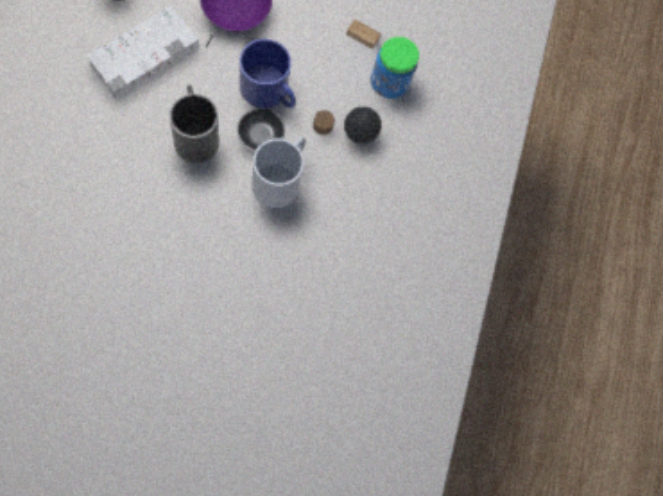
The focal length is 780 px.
How much distance lies between the mug at (x=266, y=68) and the ball at (x=362, y=124), point to point?
About 0.22 m apart.
How much distance lies between the point at (x=278, y=194) and the point at (x=115, y=67), point to point?
About 0.38 m apart.
How much distance lies between the point at (x=529, y=171) and the point at (x=205, y=120), point to point?
About 1.17 m apart.
How much distance lies between the point at (x=319, y=124) and the point at (x=249, y=97), point to point?
About 0.13 m apart.
Checking: how far is the mug at (x=266, y=68) from my camera right now?
About 1.43 m from the camera.
Tell me the distance from the viewpoint to the ball at (x=362, y=124).
Around 1.35 m.
What's the camera depth reading for the point at (x=278, y=194)?
The camera is 1.29 m from the point at (x=278, y=194).
